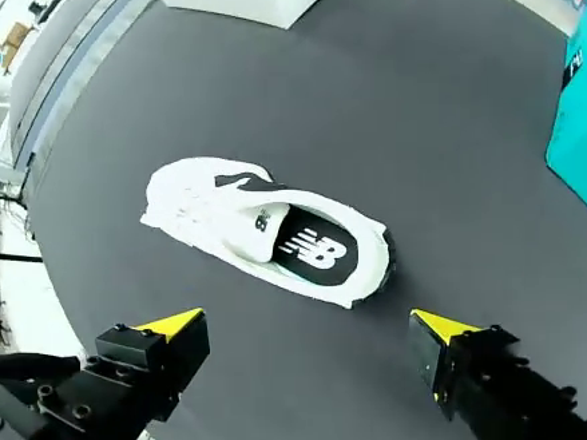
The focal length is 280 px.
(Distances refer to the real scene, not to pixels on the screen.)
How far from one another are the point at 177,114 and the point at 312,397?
17.04 inches

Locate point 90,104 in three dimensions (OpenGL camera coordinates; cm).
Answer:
(-47.9, 26.1, -48.8)

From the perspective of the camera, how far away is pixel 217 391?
309 mm

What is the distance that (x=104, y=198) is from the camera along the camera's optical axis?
41.3 centimetres

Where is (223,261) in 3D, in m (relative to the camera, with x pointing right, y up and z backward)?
(-0.084, -0.050, -0.329)

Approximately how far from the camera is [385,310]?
0.27 metres

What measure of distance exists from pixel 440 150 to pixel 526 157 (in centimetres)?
11.7

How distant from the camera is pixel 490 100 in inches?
10.34

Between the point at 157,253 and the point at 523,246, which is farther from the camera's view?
the point at 157,253

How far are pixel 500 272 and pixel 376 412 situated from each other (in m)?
0.21

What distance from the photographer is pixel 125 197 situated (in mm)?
396

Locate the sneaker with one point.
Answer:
(264, 234)

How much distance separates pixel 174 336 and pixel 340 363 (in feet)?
0.79

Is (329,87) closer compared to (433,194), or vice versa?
(433,194)

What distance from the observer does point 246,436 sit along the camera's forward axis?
0.29m

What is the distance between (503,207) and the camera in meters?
0.25

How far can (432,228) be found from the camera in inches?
10.60

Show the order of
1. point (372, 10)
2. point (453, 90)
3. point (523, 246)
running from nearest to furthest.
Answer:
1. point (523, 246)
2. point (453, 90)
3. point (372, 10)
